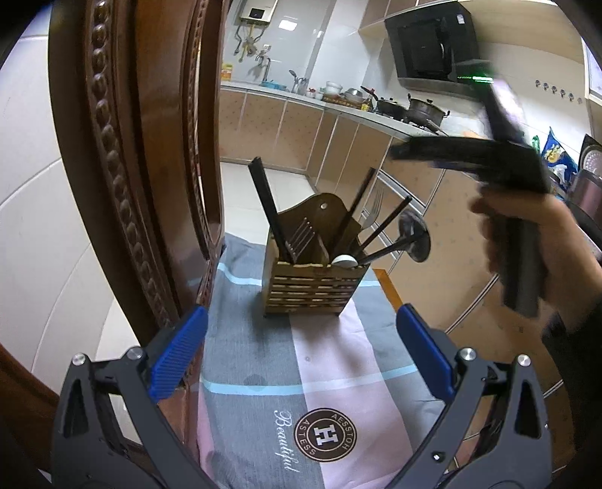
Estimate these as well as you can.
(1) Checking: how far is pixel 320,269 from my camera right now? A rough figure will do. Tell me briefly.
Solution: 31 cm, roughly.
(2) Checking: how far is pixel 270,118 from my camera right now? A rough figure will do. Tell me briefly.
Solution: 194 cm, roughly.
(3) Checking: how far is pixel 147,284 from my camera right now? A rough figure will do. Tell me briefly.
Solution: 12 cm, roughly.
(4) Checking: how far is pixel 385,266 from my camera right now? A rough figure will do. Tell me briefly.
Solution: 102 cm, roughly.
(5) Checking: how far is pixel 412,408 from my camera right now? A rough figure will do. Tell me briefly.
Solution: 24 cm, roughly.
(6) Checking: how far is pixel 143,113 from my camera right now? A rough figure will do. Tell me briefly.
Solution: 10 cm, roughly.
